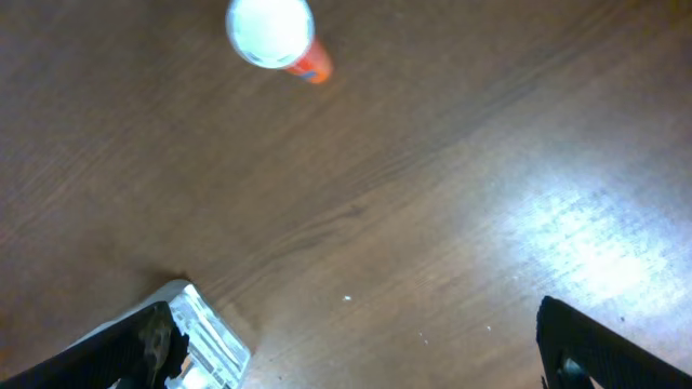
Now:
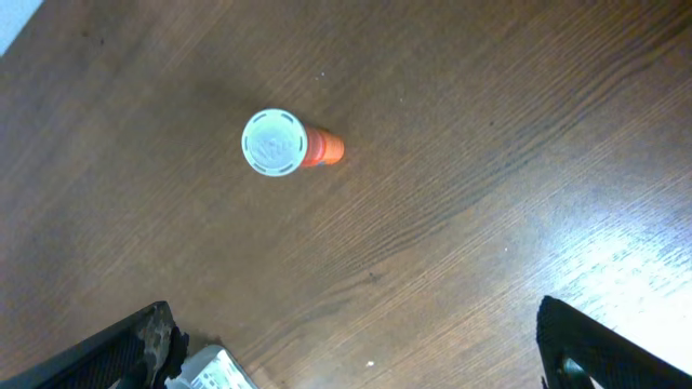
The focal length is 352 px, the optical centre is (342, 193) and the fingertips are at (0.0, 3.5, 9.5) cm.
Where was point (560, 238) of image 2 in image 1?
[546, 174]
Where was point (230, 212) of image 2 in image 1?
[198, 134]
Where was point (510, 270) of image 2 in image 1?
[495, 205]
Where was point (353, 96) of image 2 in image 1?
[344, 7]
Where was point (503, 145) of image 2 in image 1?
[502, 74]
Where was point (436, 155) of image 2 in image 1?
[431, 81]
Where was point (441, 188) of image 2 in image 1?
[434, 118]
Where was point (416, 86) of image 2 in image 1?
[415, 2]
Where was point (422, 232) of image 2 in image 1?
[409, 164]
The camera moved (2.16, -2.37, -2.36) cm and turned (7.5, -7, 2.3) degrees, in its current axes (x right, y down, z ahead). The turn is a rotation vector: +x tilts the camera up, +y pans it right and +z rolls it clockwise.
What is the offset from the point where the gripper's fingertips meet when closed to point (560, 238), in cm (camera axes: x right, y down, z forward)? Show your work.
Same point in image 1: (546, 174)
Lens distortion: small
Without the rotation = (546, 174) rotated by (-7.5, 7, -2.3) degrees = (608, 211)
Parallax in x = 608 - 560 = 48 px
Pixels from centre = 608 - 342 = 266 px
Depth = (focal length * move right - pixels from centre * move ahead) / parallax = (352 * 2.16 - 266 * (-2.36)) / 48 = (760.32 - (-627.76)) / 48 = 1388.08 / 48 = 28.9 cm
Right of the camera = (x - centre x) * depth / focal length = (560 - 342) * 28.9 / 352 = 17.9 cm
Down from the camera = (y - centre y) * depth / focal length = (238 - 193) * 28.9 / 352 = 3.7 cm
From the fingertips = (right, down, depth) - fingertips = (17.9, 3.7, 28.9) - (0.0, 3.5, 9.5) = (17.9, 0.2, 19.4) cm
Is that point where the fingertips would close? no
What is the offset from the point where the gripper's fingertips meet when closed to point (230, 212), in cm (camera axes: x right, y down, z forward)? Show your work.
Same point in image 1: (198, 134)
Lens distortion: small
Without the rotation = (198, 134) rotated by (-7.5, 7, -2.3) degrees = (246, 187)
Parallax in y = 187 - 212 = -25 px
Pixels from centre = 187 - 193 = -6 px
Depth = (focal length * move down - pixels from centre * move ahead) / parallax = (352 * (-2.37) - (-6) * (-2.36)) / (-25) = (-834.24 - 14.16) / (-25) = -848.4 / (-25) = 33.9 cm
Right of the camera = (x - centre x) * depth / focal length = (230 - 342) * 33.9 / 352 = -10.8 cm
Down from the camera = (y - centre y) * depth / focal length = (212 - 193) * 33.9 / 352 = 1.8 cm
From the fingertips = (right, down, depth) - fingertips = (-10.8, 1.8, 33.9) - (0.0, 3.5, 9.5) = (-10.8, -1.7, 24.4) cm
Is that point where the fingertips would close? no
